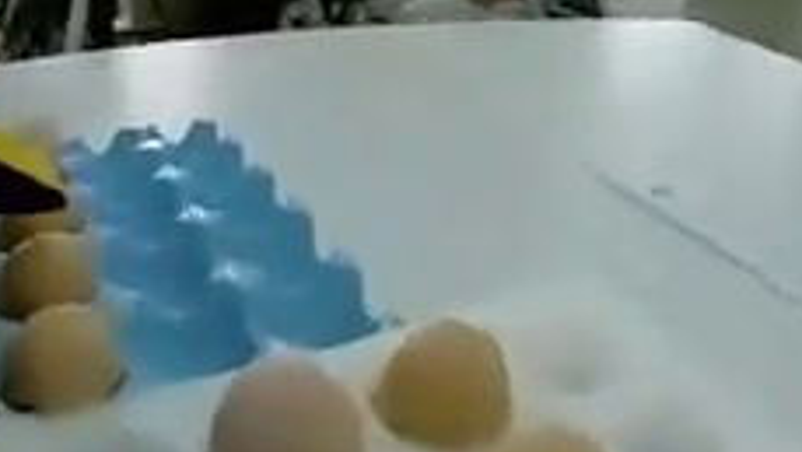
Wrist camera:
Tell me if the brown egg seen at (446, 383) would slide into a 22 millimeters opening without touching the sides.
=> no
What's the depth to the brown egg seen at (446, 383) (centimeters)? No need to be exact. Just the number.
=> 21
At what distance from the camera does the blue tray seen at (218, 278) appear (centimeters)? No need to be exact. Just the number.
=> 27
